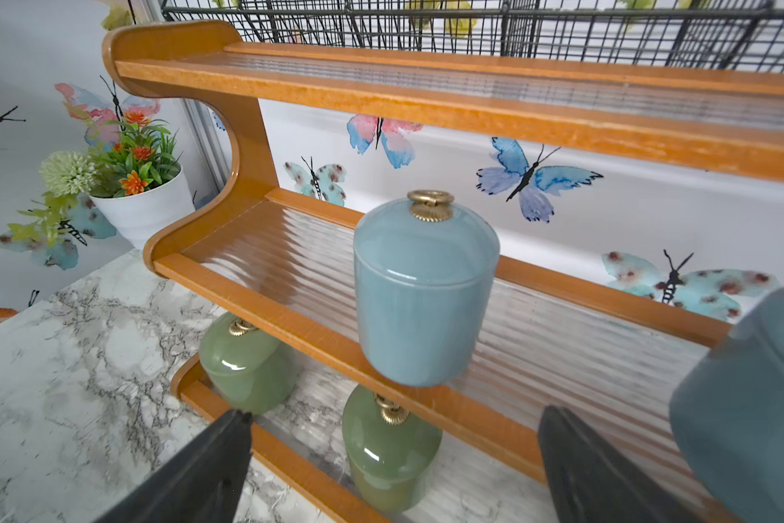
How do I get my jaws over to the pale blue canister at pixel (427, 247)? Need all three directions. 1.2 centimetres right / 2.8 centimetres up / 6.3 centimetres forward
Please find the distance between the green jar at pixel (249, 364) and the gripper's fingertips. 21.0 centimetres
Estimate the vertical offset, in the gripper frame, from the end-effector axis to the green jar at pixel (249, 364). 10.8 centimetres down
